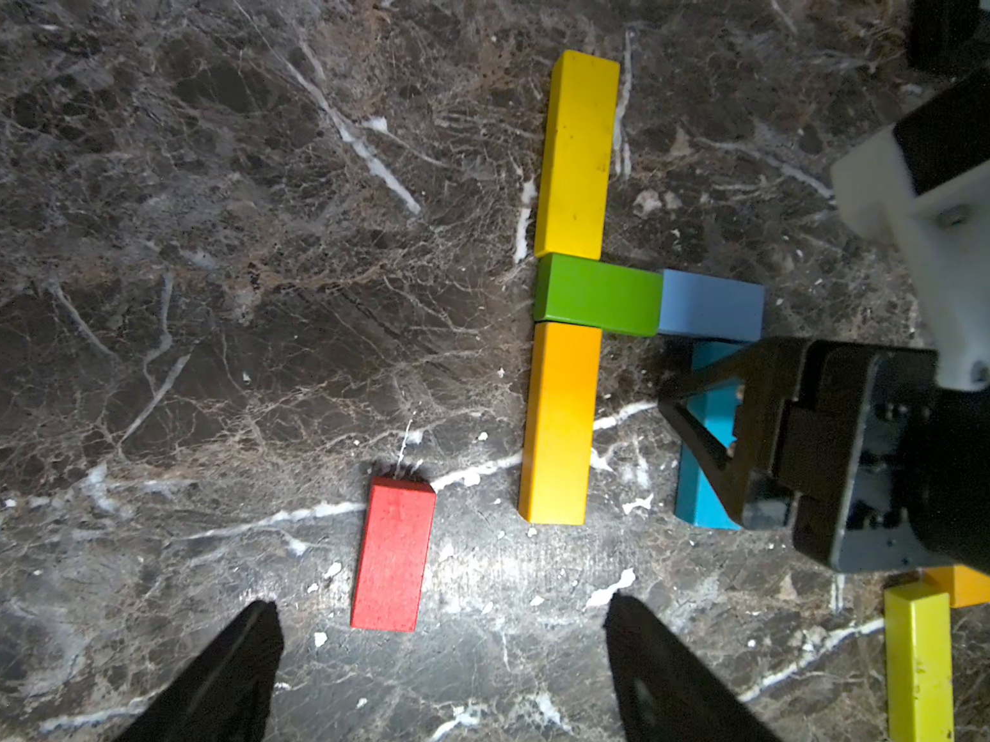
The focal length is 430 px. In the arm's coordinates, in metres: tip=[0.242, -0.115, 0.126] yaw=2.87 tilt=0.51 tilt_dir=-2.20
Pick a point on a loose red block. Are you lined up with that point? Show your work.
Loose red block: pixel (395, 554)
Spot straight below the gripper: (394, 494)
Gap right in the picture ~ 0.001 m
Gap up in the picture ~ -0.025 m
Picture right, in the arm's axes = (cos(yaw), sin(yaw)) = (cos(2.87), sin(2.87)) = (-0.963, 0.268)
Picture up, in the arm's axes = (-sin(yaw), cos(yaw)) = (-0.268, -0.963)
Move = gap right * picture right + gap up * picture up = 0.001 * (-0.963, 0.268) + (-0.025) * (-0.268, -0.963) = (0.006, 0.024) m
Target = tip + move = (0.242, -0.115) + (0.006, 0.024) = (0.248, -0.091) m
Distance to move = sqrt(0.006**2 + 0.024**2) = 0.025 m
Lined up (within 0.02 m)? 0.025 >= 0.02, so no
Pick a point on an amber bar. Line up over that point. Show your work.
Amber bar: pixel (556, 423)
Spot straight below the gripper: (394, 494)
Gap right in the picture ~ 0.078 m
Gap up in the picture ~ 0.029 m
Picture right, in the arm's axes = (cos(yaw), sin(yaw)) = (cos(2.87), sin(2.87)) = (-0.963, 0.268)
Picture up, in the arm's axes = (-sin(yaw), cos(yaw)) = (-0.268, -0.963)
Move = gap right * picture right + gap up * picture up = 0.078 * (-0.963, 0.268) + 0.029 * (-0.268, -0.963) = (-0.083, -0.007) m
Target = tip + move = (0.242, -0.115) + (-0.083, -0.007) = (0.159, -0.122) m
Distance to move = sqrt((-0.083)**2 + (-0.007)**2) = 0.083 m
Lined up before moving (within 0.02 m)? 0.083 >= 0.02, so no
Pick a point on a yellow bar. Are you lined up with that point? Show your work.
Yellow bar: pixel (576, 152)
Spot straight below the gripper: (394, 494)
Gap right in the picture ~ 0.088 m
Gap up in the picture ~ 0.150 m
Picture right, in the arm's axes = (cos(yaw), sin(yaw)) = (cos(2.87), sin(2.87)) = (-0.963, 0.268)
Picture up, in the arm's axes = (-sin(yaw), cos(yaw)) = (-0.268, -0.963)
Move = gap right * picture right + gap up * picture up = 0.088 * (-0.963, 0.268) + 0.150 * (-0.268, -0.963) = (-0.125, -0.121) m
Target = tip + move = (0.242, -0.115) + (-0.125, -0.121) = (0.117, -0.236) m
Distance to move = sqrt((-0.125)**2 + (-0.121)**2) = 0.174 m
Lined up (within 0.02 m)? 0.174 >= 0.02, so no
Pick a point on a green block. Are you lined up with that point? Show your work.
Green block: pixel (596, 296)
Spot straight below the gripper: (394, 494)
Gap right in the picture ~ 0.099 m
Gap up in the picture ~ 0.086 m
Picture right, in the arm's axes = (cos(yaw), sin(yaw)) = (cos(2.87), sin(2.87)) = (-0.963, 0.268)
Picture up, in the arm's axes = (-sin(yaw), cos(yaw)) = (-0.268, -0.963)
Move = gap right * picture right + gap up * picture up = 0.099 * (-0.963, 0.268) + 0.086 * (-0.268, -0.963) = (-0.118, -0.056) m
Target = tip + move = (0.242, -0.115) + (-0.118, -0.056) = (0.124, -0.171) m
Distance to move = sqrt((-0.118)**2 + (-0.056)**2) = 0.131 m
Lined up (within 0.02 m)? 0.131 >= 0.02, so no
